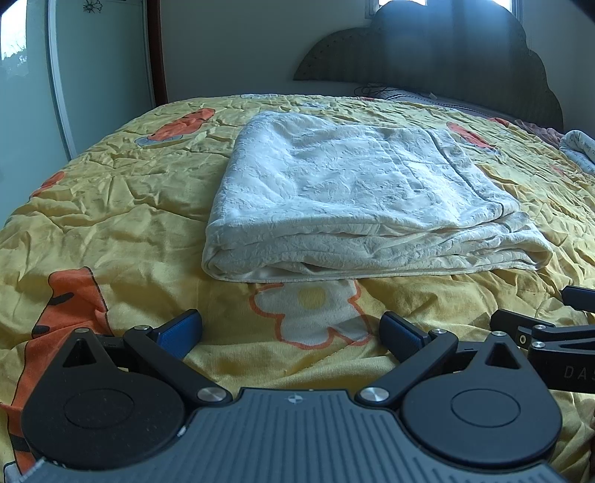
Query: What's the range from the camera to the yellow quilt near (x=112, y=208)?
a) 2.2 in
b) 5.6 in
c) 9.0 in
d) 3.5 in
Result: c
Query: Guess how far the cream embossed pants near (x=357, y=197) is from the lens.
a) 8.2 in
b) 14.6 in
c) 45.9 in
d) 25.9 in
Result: a
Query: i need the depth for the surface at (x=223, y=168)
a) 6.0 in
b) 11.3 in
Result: b
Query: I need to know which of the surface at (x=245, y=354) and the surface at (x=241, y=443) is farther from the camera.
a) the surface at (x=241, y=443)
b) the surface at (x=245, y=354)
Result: b
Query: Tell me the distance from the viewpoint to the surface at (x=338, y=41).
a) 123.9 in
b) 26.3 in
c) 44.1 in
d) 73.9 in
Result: c
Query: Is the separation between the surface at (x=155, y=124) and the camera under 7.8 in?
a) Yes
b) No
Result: b
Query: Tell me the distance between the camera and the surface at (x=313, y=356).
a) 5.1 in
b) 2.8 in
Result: a
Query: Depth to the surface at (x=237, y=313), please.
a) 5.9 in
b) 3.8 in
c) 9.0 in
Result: a
